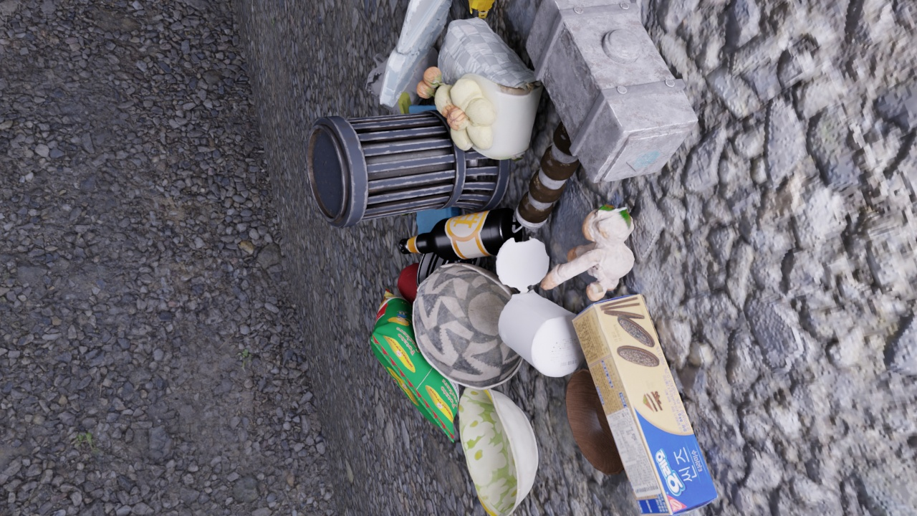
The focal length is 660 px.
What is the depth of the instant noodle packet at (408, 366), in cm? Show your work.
Edge pixels: (380, 305), (454, 439)
Actual size ≈ 24.4 cm
Size in the image = √((454 - 380)² + (439 - 305)²) = 153 px
Distance = focal length × actual size / size in the image = 660 × 24.4 / 153 = 105.3 cm
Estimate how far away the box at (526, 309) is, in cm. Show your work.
Edge pixels: (518, 241), (547, 376)
Actual size ≈ 16.2 cm
Size in the image = √((547 - 518)² + (376 - 241)²) = 138 px
Distance = focal length × actual size / size in the image = 660 × 16.2 / 138 = 77.5 cm
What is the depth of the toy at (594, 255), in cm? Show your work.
Edge pixels: (607, 205), (549, 289)
Actual size ≈ 10.3 cm
Size in the image = √((607 - 549)² + (289 - 205)²) = 102 px
Distance = focal length × actual size / size in the image = 660 × 10.3 / 102 = 66.6 cm
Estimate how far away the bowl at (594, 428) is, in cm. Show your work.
Edge pixels: (574, 372), (610, 475)
Actual size ≈ 12.0 cm
Size in the image = √((610 - 574)² + (475 - 372)²) = 109 px
Distance = focal length × actual size / size in the image = 660 × 12.0 / 109 = 72.7 cm
